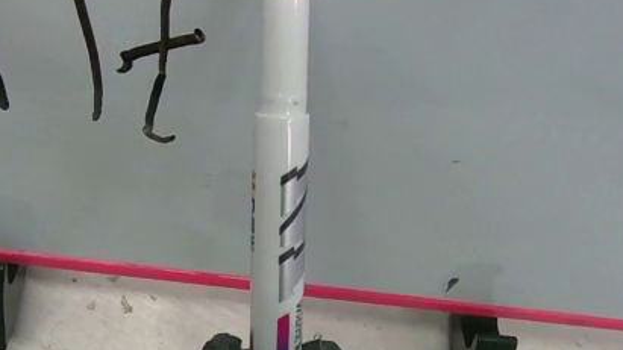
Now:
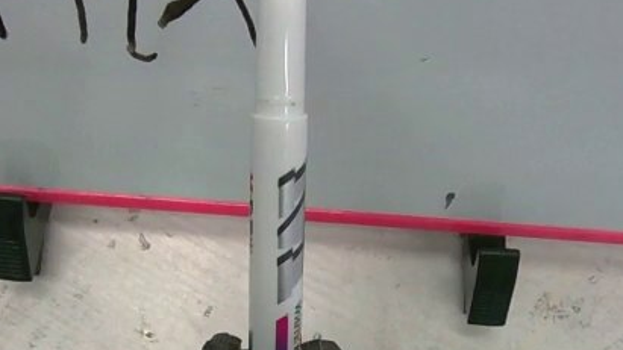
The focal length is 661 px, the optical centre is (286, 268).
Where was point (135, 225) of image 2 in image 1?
[117, 286]
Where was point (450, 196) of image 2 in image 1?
[453, 281]
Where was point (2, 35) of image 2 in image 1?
[3, 106]
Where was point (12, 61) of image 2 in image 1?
[11, 132]
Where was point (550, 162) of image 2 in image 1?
[558, 258]
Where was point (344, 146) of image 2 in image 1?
[357, 232]
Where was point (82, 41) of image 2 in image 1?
[94, 118]
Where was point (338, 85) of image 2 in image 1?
[362, 178]
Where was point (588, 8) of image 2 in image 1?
out of view
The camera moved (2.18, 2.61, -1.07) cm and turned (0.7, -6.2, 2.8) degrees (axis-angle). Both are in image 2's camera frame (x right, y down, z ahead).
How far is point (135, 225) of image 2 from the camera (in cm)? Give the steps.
In image 1: (117, 286)
Lens distortion: small
Without the rotation = (117, 286) rotated by (-0.7, 6.2, -2.8) degrees = (193, 300)
Disparity in y = 300 - 225 = 75 px
Pixels from centre = 300 - 268 = 32 px
Depth = (focal length × move down - pixels from centre × move ahead) / disparity = (661 × 2.61 - 32 × (-1.07)) / 75 = (1725.21 - (-34.24)) / 75 = 1759.45 / 75 = 23.5 cm
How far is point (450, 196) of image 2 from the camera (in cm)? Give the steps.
In image 1: (453, 281)
Lens distortion: small
Without the rotation = (453, 281) rotated by (-0.7, 6.2, -2.8) degrees = (532, 279)
Disparity in y = 279 - 196 = 83 px
Pixels from centre = 279 - 268 = 11 px
Depth = (focal length × move down - pixels from centre × move ahead) / disparity = (661 × 2.61 - 11 × (-1.07)) / 83 = (1725.21 - (-11.77)) / 83 = 1736.98 / 83 = 20.9 cm
